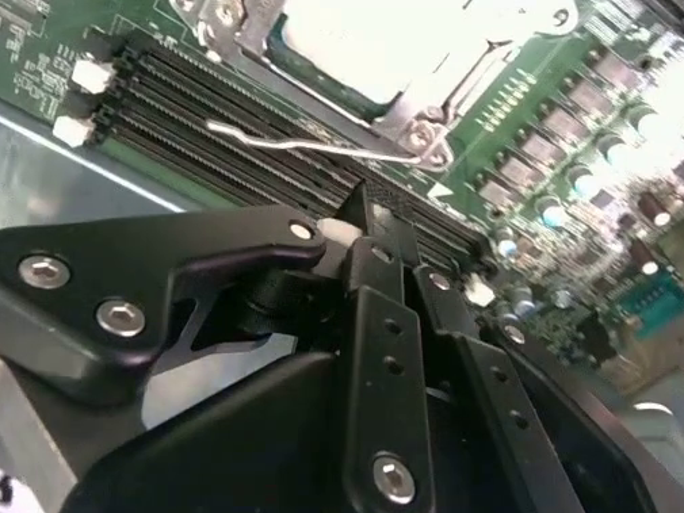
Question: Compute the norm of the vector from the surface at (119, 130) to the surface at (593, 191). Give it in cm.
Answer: 16.1 centimetres.

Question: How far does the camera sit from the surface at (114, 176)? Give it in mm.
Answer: 185 millimetres.

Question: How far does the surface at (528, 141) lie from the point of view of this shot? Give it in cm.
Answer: 17.3 centimetres.

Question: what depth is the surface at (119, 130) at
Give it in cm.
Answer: 17.7 centimetres.

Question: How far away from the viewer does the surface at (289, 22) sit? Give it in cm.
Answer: 15.1 centimetres.

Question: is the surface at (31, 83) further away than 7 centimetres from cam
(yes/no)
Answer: Yes.

